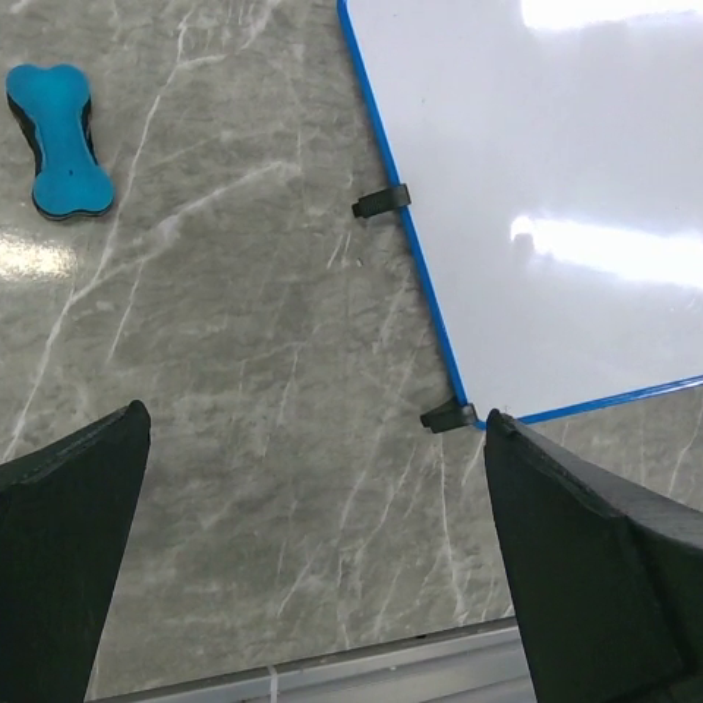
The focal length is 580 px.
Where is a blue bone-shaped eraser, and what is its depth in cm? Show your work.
Position in the image: (60, 142)
Opposite edges: (42, 68), (77, 213)
Size in pixels = sqrt((77 - 42)^2 + (213 - 68)^2) = 149 px
Real size: about 7.2 cm
Depth = focal length * real size / size in pixels = 580 * 7.2 / 149 = 28.0 cm
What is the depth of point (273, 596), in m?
0.35
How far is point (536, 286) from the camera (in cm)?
35.3
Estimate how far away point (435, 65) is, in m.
0.34
